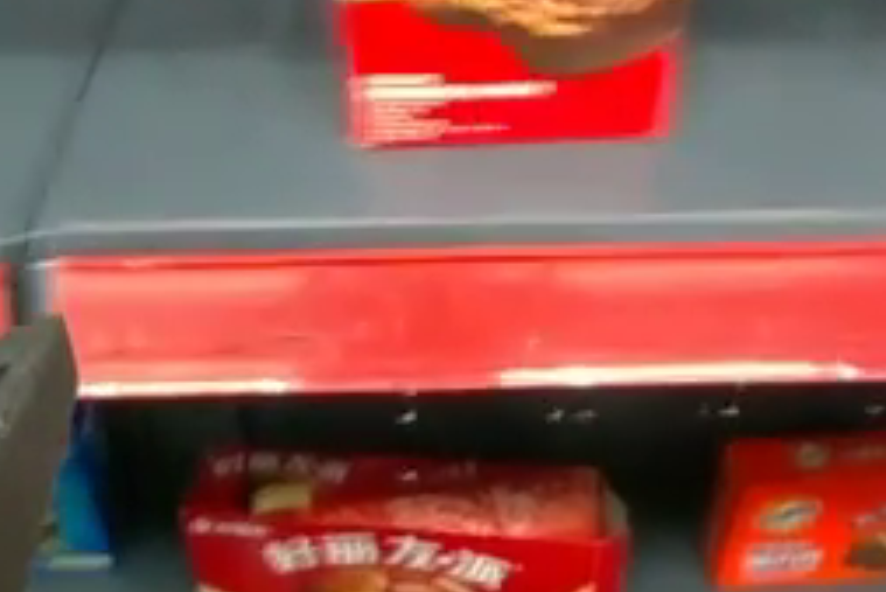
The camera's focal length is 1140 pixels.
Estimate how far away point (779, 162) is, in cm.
34.3
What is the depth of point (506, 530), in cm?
61.2
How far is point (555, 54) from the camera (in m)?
0.343
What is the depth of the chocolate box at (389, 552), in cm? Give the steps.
True size ≈ 24.3 cm
Endpoints: (189, 541), (622, 565)
Apparent size = √((622 − 189)² + (565 − 541)²) = 434 px
Depth = focal length × true size / apparent size = 1140 × 24.3 / 434 = 63.8 cm
